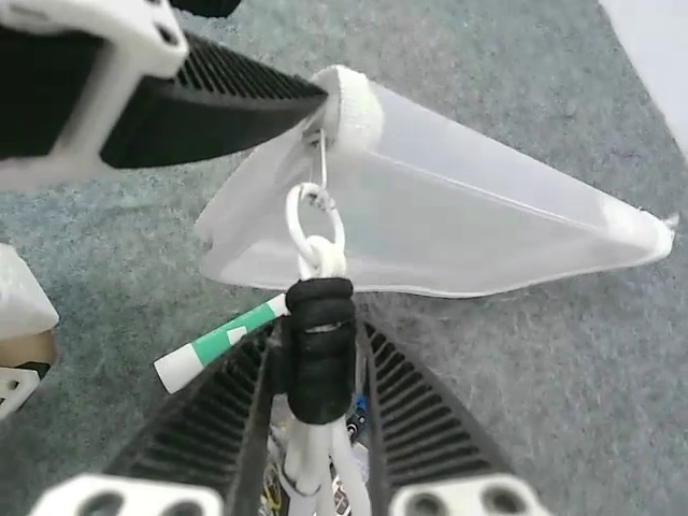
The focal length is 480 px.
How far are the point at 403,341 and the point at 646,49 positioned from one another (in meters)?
0.350

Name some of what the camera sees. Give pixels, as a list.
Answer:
- white ring [313,220]

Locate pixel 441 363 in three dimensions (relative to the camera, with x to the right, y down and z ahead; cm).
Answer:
(5.6, 6.8, 31.2)

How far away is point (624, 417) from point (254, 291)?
26.8cm

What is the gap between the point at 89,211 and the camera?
0.930ft

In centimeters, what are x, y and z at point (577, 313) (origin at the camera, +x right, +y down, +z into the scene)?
(16.1, 4.0, 35.1)

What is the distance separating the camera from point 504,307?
0.336 metres

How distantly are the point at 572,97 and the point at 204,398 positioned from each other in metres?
0.409

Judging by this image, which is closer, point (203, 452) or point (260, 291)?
point (203, 452)

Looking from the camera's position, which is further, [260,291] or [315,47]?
[315,47]

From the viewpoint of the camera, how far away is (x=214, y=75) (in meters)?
0.105

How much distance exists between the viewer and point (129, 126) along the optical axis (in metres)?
0.094

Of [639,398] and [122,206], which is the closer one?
[122,206]

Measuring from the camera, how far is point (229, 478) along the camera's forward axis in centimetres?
8.0

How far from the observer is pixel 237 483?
0.262ft

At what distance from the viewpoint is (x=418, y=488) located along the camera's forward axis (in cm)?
7.8

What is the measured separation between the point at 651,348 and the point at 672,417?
5.0 centimetres

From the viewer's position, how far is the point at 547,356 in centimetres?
33.5
